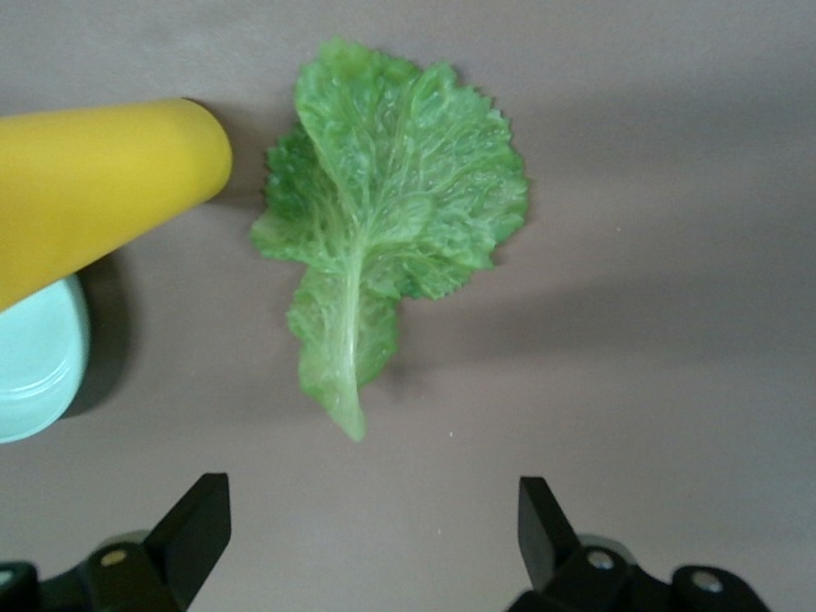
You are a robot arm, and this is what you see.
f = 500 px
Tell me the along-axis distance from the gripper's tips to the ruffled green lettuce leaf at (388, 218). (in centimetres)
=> Roughly 6.4 centimetres ahead of the tips.
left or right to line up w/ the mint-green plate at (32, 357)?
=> Left, judging by the image.
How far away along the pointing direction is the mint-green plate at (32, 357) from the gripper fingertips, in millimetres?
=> It's 130 millimetres.
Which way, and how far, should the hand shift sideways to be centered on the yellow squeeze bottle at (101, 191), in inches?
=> That's 3.2 inches left.
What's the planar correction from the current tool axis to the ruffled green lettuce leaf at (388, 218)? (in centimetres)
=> You'd move 0.1 centimetres right and 9.2 centimetres up.
